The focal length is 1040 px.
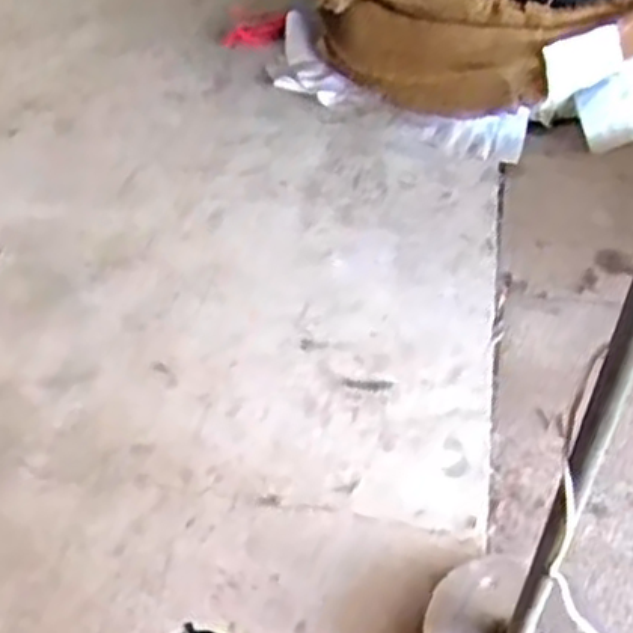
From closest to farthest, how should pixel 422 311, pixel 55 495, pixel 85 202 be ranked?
pixel 55 495
pixel 422 311
pixel 85 202

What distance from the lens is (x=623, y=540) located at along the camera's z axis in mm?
1036

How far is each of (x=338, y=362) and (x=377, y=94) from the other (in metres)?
0.472

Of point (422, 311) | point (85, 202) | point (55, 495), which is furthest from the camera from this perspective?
point (85, 202)

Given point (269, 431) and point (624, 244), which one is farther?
point (624, 244)

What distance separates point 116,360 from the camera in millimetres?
1184

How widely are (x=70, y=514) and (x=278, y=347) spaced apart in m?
0.309

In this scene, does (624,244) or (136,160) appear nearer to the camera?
(624,244)

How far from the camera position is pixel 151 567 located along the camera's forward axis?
3.317 ft

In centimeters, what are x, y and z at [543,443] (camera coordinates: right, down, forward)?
(24.4, 13.7, 111.6)

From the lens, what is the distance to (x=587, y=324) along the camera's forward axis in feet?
3.987

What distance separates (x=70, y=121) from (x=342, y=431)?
2.119ft

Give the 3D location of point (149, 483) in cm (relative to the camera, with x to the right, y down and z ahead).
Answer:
(-17.2, 17.2, 107.9)

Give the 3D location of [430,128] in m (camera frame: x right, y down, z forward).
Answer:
(0.158, -0.261, 1.442)

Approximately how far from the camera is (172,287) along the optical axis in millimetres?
1236

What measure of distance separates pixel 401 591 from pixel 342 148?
63.2cm

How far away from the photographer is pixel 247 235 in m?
1.306

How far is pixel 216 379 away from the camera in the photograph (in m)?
1.180

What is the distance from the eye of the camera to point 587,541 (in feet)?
3.397

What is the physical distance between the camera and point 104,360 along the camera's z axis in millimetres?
1187

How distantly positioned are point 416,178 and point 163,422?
483 mm

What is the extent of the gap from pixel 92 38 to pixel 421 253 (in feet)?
2.134

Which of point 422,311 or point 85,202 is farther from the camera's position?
point 85,202
